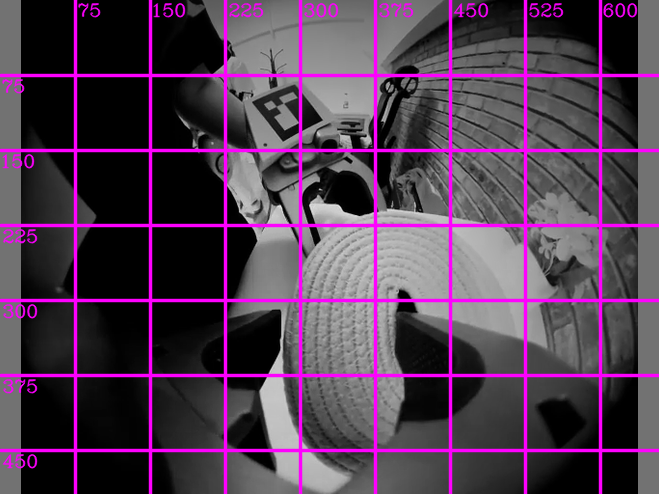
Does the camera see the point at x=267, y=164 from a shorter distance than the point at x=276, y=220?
yes
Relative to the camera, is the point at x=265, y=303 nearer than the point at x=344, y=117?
yes
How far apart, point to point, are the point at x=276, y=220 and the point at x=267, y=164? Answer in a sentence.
As the crow flies, the point at x=276, y=220 to the point at x=267, y=164 is 195 millimeters.
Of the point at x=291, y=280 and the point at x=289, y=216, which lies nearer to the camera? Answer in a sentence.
For the point at x=291, y=280 versus the point at x=289, y=216, closer to the camera is the point at x=289, y=216.
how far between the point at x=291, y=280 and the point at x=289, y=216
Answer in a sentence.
The point at x=289, y=216 lies at a distance from the point at x=291, y=280 of about 126 millimeters.
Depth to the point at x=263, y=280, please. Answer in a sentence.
The point at x=263, y=280 is at a depth of 240 millimeters.
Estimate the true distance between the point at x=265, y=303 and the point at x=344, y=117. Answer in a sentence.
The real-world distance between the point at x=265, y=303 and the point at x=344, y=117 is approximately 2092 millimeters.
